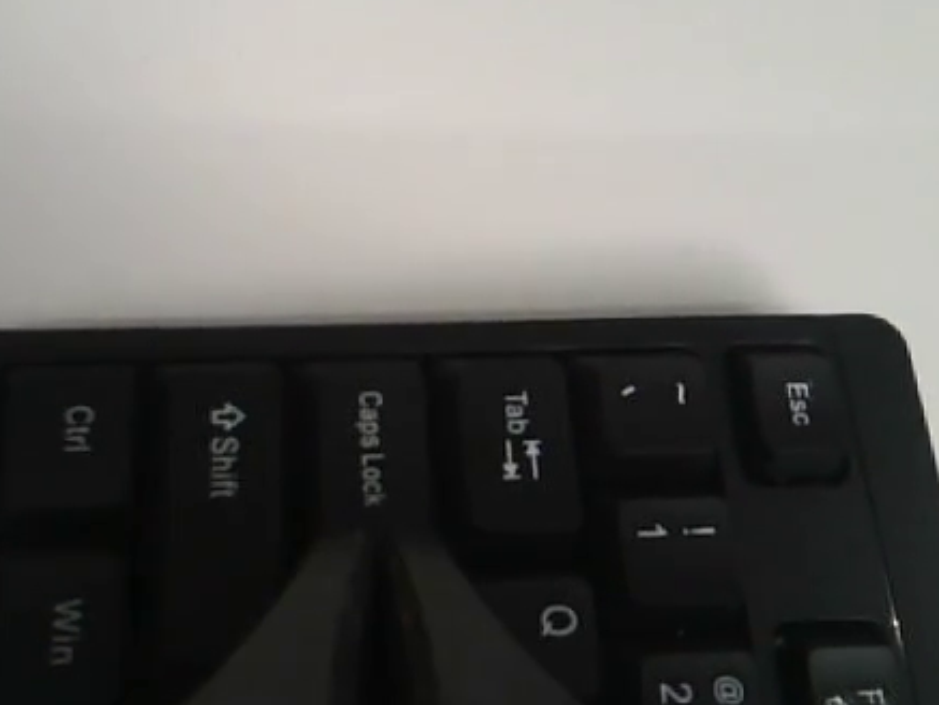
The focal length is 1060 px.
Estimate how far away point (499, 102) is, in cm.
17.8
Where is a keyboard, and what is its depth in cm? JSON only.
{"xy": [692, 510], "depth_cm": 13.4}
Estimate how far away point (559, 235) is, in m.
0.170
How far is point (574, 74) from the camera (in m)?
0.181
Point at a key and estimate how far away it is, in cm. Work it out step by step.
Location: (67, 415)
Endpoints: (67, 368), (67, 508)
Apparent size = 508 − 368 = 140 px
Real size ≈ 1.9 cm
Depth = focal length × real size / apparent size = 1060 × 1.9 / 140 = 14.4 cm
